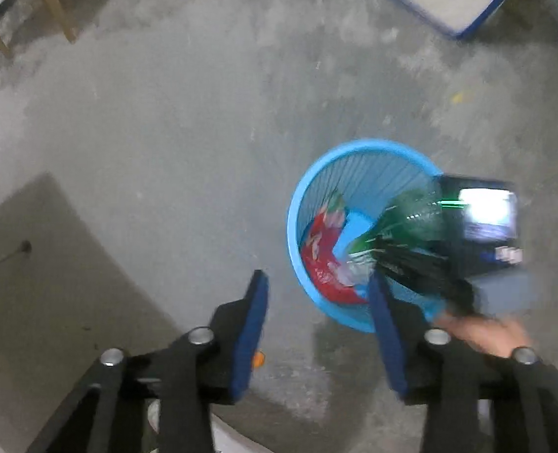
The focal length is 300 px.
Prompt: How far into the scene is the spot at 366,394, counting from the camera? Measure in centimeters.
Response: Close to 49.7cm.

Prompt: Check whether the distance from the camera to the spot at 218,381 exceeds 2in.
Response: yep

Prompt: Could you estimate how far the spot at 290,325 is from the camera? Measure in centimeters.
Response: That's 51.8cm.

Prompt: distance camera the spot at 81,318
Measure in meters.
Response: It's 0.480m away.

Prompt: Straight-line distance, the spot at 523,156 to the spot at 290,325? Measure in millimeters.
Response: 792mm

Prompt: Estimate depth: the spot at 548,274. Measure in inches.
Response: Roughly 22.9in.

